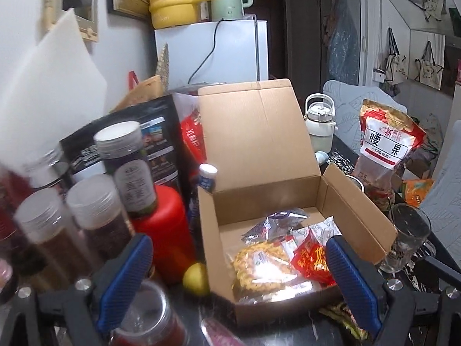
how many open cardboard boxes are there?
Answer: there's one open cardboard box.
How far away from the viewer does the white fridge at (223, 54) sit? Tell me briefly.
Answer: Approximately 95.9 centimeters.
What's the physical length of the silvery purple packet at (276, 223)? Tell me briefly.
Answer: Looks like 13.2 centimeters.
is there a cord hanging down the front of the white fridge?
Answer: yes, a dark cord hangs down the front of it.
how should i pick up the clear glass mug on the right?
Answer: gently by the handle, keeping it upright
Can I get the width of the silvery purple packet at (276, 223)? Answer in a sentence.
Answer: It's about 4.4 centimeters across.
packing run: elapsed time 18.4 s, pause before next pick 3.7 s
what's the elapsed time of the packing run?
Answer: 18.4 s
